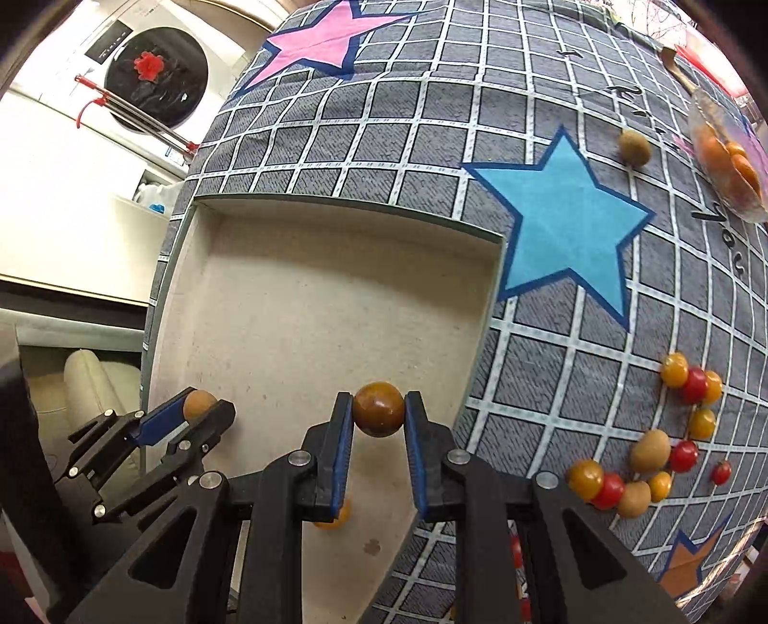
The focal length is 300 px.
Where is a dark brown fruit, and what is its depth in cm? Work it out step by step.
Location: (377, 406)
Edges: (378, 381), (378, 437)
Size in the image = 437 - 381 = 56 px
Physical size ≈ 2.2 cm
Distance from the camera = focal length · physical size / size in the image = 300 · 2.2 / 56 = 11.8 cm
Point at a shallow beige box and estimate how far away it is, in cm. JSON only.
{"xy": [302, 300], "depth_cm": 17.1}
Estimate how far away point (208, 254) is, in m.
0.197
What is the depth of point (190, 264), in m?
0.185
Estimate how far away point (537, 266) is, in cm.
13.9
